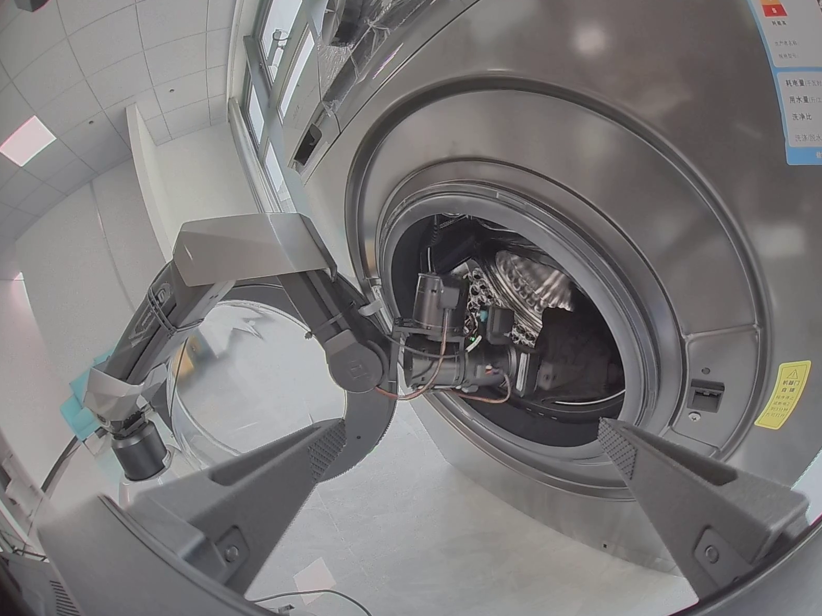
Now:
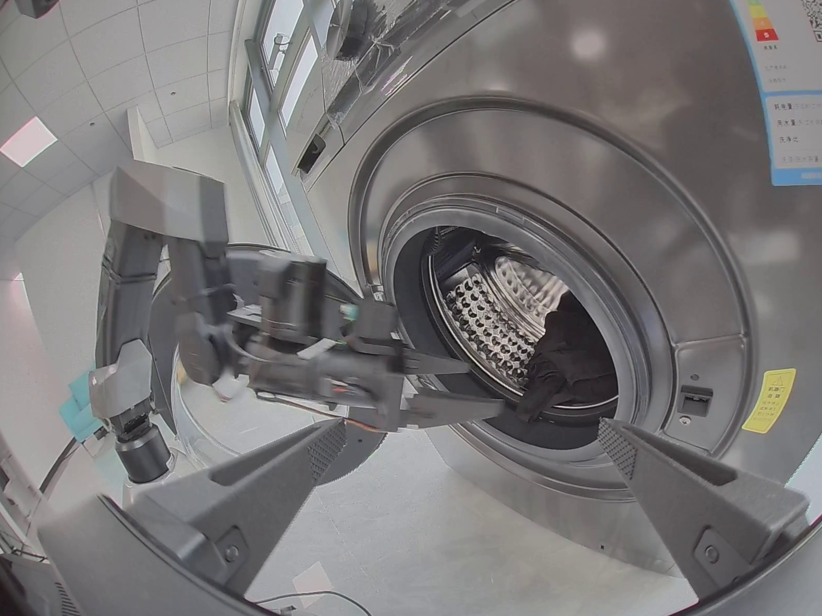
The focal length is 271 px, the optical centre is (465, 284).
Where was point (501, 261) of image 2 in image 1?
[501, 255]
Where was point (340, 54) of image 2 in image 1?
[335, 40]
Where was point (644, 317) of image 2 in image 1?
[652, 307]
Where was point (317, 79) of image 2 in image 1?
[313, 69]
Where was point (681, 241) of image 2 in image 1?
[692, 223]
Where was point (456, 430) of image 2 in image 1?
[456, 426]
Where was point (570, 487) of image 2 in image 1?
[573, 485]
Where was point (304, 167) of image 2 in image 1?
[300, 159]
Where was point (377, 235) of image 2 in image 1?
[375, 228]
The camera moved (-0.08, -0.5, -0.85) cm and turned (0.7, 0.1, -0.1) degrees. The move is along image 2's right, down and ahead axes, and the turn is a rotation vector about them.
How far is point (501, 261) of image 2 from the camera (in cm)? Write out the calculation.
Same point in image 1: (501, 255)
Lens distortion: small
With the camera's turn undone = (501, 255) rotated by (-0.7, -0.1, 0.1) degrees = (501, 258)
Parallax in y = 258 - 261 = -3 px, too small to triangulate
Depth: about 59.7 cm
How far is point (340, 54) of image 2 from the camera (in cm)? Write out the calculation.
Same point in image 1: (335, 40)
Lens distortion: too large to triangulate
Depth: about 16.9 cm
